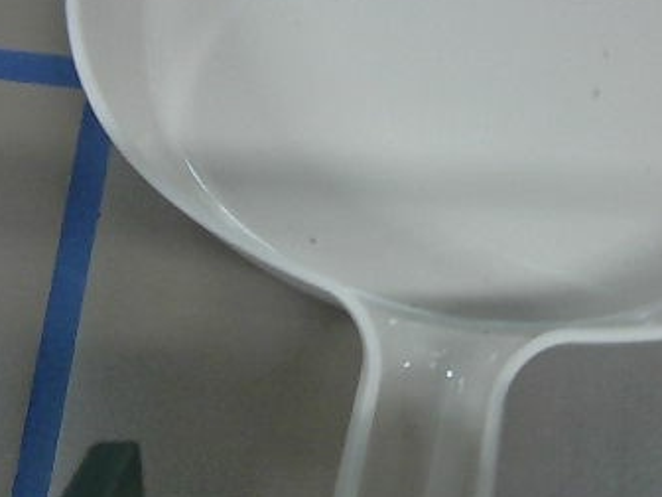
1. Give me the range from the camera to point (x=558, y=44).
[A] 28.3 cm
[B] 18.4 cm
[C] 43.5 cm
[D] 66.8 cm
A
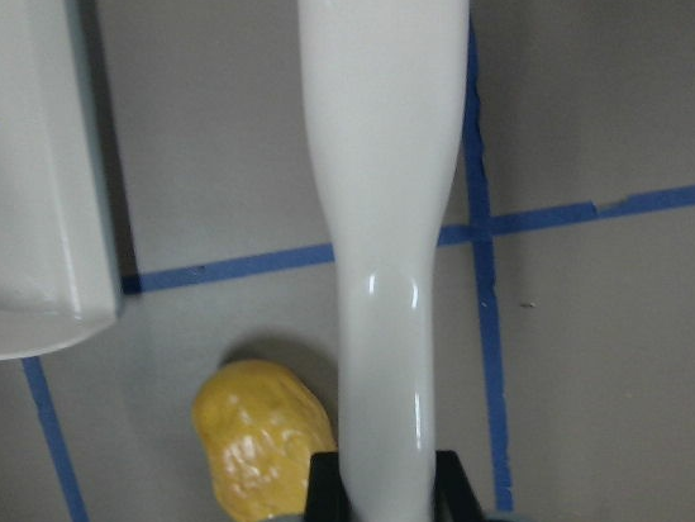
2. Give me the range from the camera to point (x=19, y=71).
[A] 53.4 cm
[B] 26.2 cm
B
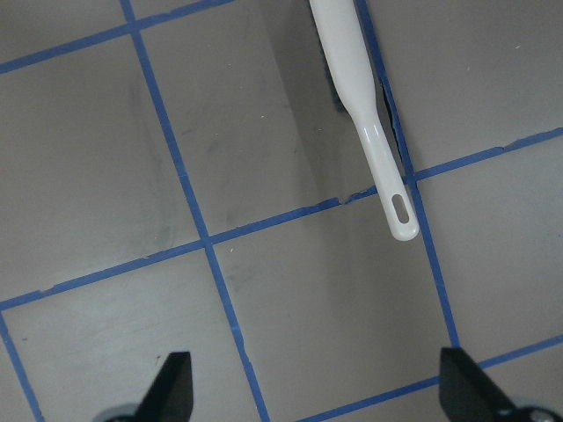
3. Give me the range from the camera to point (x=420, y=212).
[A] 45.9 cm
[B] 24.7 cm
A
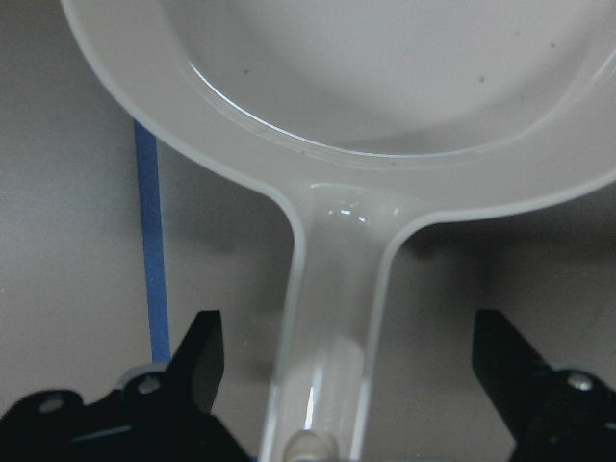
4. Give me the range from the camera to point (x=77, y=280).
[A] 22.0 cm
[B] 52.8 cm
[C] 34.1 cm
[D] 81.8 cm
A
